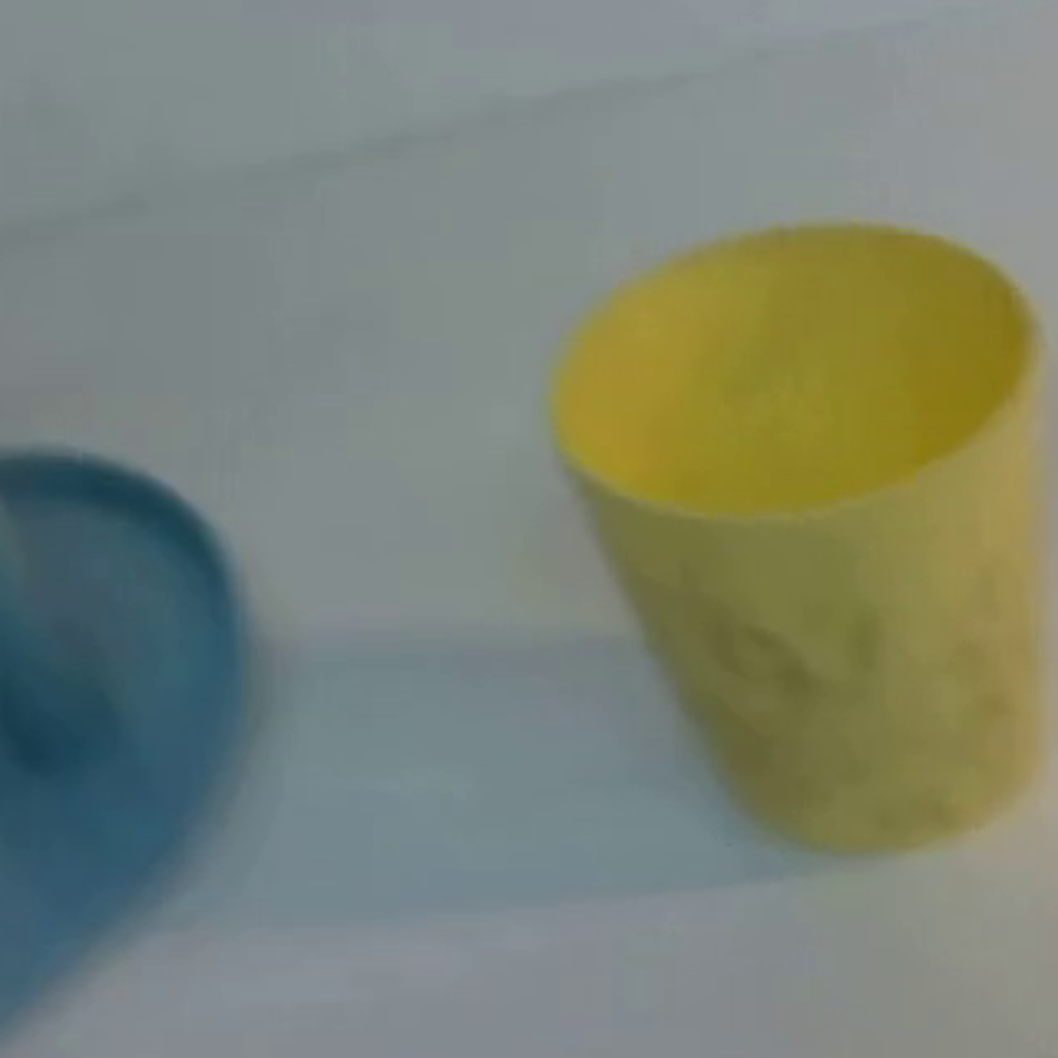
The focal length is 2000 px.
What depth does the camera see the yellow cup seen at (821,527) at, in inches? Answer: Roughly 11.1 in.
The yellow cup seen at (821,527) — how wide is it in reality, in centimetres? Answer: About 6.9 cm.
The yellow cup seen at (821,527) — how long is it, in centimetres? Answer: 10.5 cm, roughly.
